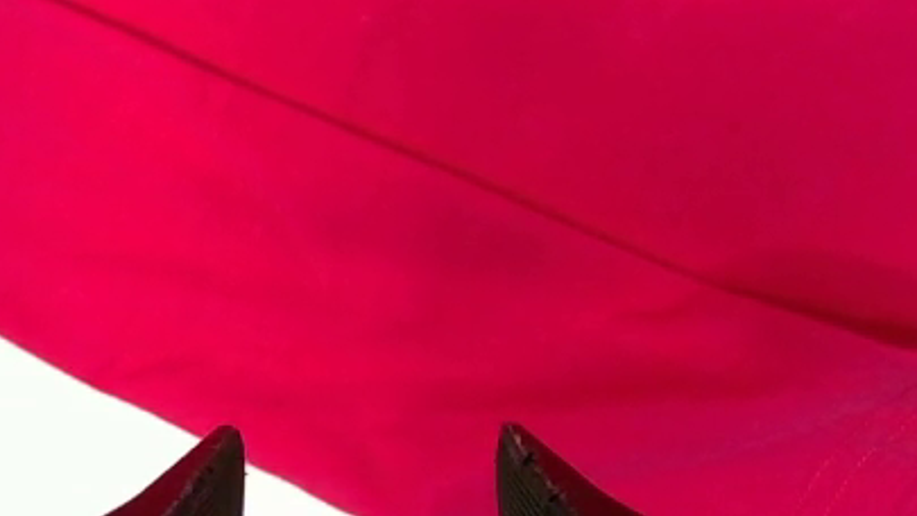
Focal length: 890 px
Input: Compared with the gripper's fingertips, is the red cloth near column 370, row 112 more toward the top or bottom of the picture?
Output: Top
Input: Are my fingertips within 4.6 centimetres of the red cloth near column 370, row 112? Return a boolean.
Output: False
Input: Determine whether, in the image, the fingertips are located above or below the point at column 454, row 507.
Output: Above
